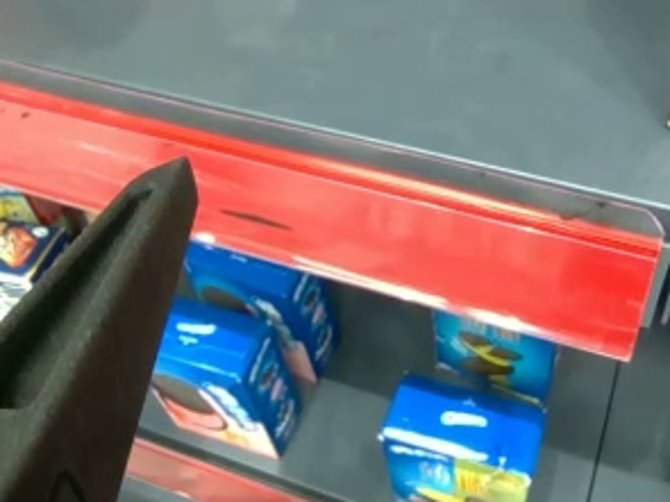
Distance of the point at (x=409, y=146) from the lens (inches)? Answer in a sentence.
The z-distance from the camera to the point at (x=409, y=146) is 8.7 inches.
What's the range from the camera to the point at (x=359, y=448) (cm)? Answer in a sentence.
Seen from the camera, the point at (x=359, y=448) lies at a depth of 57.7 centimetres.
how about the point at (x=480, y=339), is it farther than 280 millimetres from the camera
yes
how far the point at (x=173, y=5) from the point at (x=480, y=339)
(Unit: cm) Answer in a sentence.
A straight line from the point at (x=173, y=5) to the point at (x=480, y=339) would be 35.0 centimetres long.
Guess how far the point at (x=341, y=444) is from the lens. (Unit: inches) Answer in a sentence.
From the lens, the point at (x=341, y=444) is about 22.9 inches away.
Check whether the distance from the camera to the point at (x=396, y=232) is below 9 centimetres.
no
